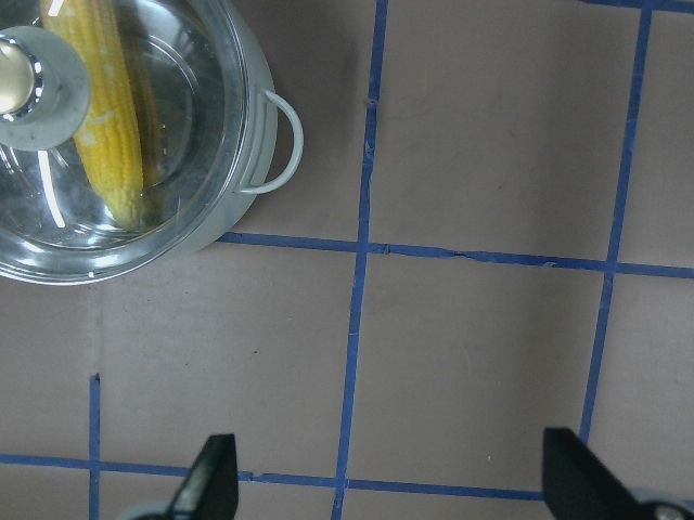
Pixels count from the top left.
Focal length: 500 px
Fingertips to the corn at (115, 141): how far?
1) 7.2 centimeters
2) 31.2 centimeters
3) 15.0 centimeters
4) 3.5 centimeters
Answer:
2
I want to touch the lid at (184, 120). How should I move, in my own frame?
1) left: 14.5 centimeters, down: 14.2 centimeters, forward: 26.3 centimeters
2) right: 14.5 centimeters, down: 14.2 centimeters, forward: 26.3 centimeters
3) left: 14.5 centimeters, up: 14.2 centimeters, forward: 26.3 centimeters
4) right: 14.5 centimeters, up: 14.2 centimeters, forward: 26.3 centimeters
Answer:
3
